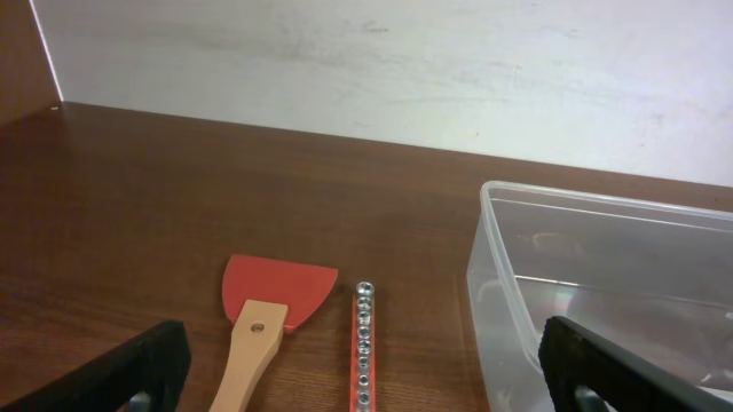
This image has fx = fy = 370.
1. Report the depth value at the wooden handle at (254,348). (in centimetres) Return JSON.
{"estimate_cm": 25.8}
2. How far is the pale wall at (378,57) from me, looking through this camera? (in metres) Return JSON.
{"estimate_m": 0.555}
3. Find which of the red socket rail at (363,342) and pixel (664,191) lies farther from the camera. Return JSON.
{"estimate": "pixel (664,191)"}
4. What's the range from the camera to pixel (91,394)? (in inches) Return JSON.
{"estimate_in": 2.5}
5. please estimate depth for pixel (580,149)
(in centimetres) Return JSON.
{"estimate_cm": 60.7}
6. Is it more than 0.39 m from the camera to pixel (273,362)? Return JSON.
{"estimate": false}
